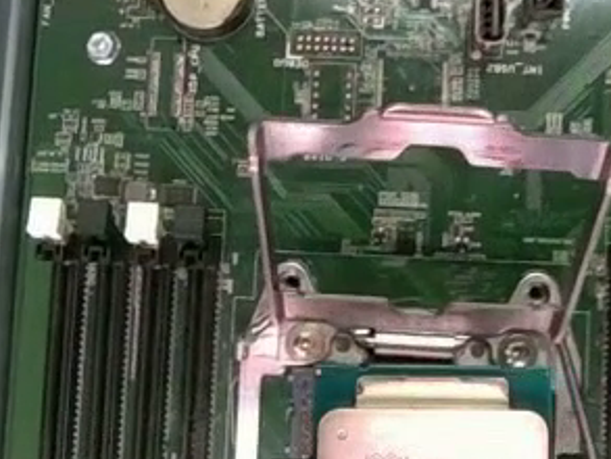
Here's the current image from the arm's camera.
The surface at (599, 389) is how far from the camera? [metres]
~0.182 m
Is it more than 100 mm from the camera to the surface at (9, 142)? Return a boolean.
true
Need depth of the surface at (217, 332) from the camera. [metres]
~0.190 m
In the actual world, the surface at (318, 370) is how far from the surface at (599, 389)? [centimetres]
~6.7 cm
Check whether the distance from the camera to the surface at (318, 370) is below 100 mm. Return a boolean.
false
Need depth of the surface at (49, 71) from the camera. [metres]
~0.196 m
